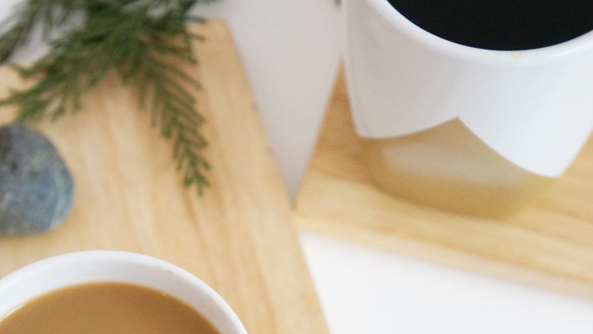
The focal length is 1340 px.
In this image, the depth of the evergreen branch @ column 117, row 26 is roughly 46 cm.
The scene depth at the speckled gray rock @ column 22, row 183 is 42 cm.
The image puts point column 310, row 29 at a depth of 49 cm.
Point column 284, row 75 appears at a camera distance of 49 cm.
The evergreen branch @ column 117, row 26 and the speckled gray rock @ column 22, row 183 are 7 cm apart.
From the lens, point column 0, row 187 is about 42 cm away.
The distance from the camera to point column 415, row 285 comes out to 46 cm.
